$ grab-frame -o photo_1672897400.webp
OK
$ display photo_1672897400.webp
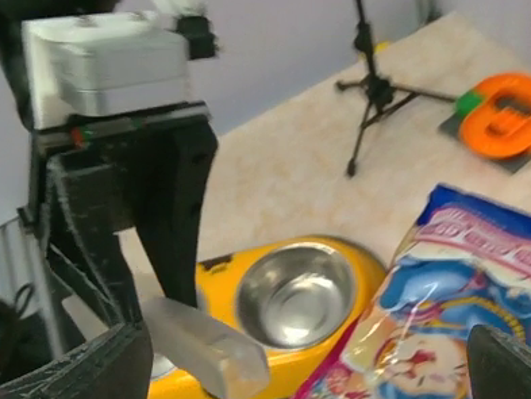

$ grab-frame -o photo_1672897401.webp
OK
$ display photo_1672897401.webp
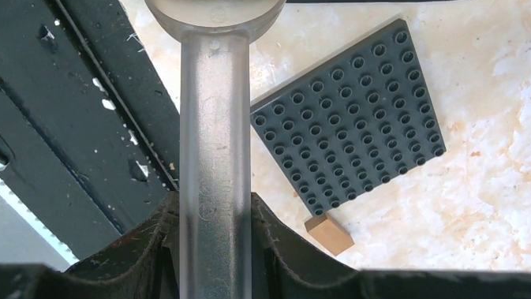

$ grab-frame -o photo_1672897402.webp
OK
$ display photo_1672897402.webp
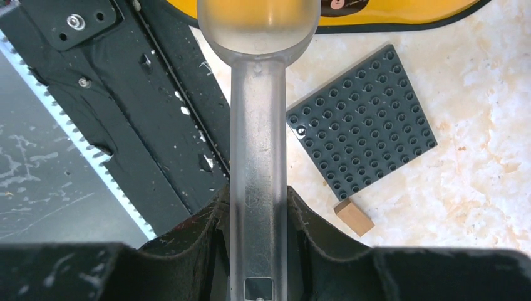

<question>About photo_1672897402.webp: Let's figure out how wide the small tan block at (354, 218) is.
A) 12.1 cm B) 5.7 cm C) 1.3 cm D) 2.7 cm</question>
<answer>D</answer>
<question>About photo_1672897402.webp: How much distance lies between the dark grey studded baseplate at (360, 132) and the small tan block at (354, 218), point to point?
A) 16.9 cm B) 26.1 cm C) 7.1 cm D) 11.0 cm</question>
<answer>D</answer>
